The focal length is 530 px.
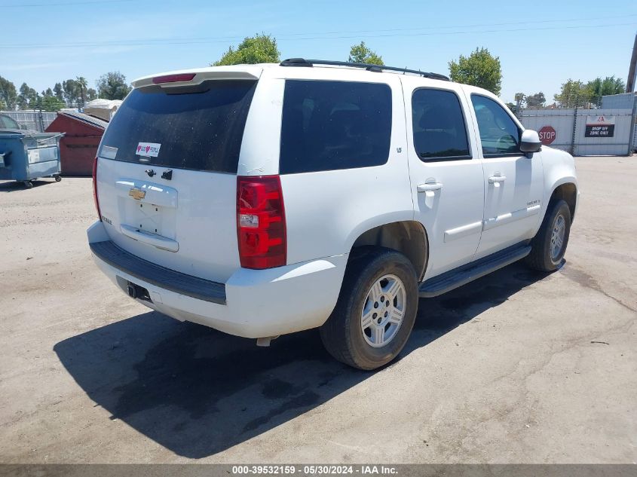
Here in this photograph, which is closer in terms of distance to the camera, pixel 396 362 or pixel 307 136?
pixel 307 136

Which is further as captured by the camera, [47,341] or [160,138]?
[47,341]

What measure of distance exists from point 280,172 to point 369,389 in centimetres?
163

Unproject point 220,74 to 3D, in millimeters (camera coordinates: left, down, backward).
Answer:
(595, -998, -3201)

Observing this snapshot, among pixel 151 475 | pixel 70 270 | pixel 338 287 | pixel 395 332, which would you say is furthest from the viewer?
pixel 70 270

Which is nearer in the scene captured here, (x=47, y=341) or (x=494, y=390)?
(x=494, y=390)

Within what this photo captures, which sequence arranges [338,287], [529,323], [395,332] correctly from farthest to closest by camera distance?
1. [529,323]
2. [395,332]
3. [338,287]

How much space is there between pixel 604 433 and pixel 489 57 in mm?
47812

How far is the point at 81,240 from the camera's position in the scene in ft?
25.1

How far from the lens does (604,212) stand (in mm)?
9695

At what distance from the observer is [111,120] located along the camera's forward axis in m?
4.20

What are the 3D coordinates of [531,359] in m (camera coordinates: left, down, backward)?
(-1.63, 0.92, -4.04)

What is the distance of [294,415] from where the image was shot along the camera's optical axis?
3311 mm

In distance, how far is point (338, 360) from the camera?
3789 mm

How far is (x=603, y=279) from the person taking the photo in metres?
5.91

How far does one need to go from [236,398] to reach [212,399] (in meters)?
0.16

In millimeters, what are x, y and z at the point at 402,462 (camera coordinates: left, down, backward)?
(-454, 1216, -2861)

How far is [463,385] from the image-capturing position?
144 inches

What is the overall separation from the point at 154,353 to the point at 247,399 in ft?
3.60

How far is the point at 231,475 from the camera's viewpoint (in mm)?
2750

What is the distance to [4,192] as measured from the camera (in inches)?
490

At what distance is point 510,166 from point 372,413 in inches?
110

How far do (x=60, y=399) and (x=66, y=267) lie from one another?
3.24 metres
